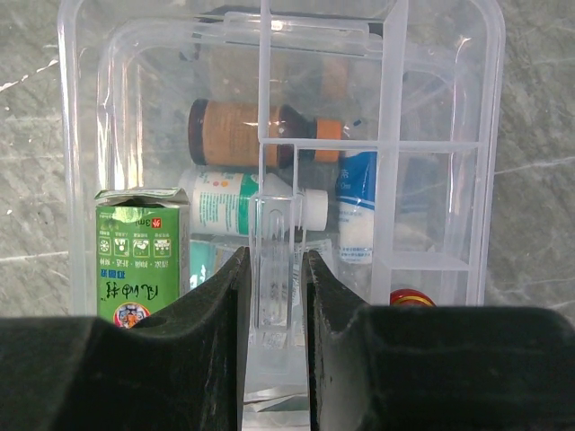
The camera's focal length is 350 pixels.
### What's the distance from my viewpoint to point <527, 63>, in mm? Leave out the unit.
267

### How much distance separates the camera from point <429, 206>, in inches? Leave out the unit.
10.3

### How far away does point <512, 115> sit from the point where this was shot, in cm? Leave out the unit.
27.1

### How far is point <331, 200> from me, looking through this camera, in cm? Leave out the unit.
26.0

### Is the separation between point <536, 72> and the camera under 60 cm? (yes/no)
Yes.

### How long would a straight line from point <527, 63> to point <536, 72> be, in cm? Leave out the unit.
1.0

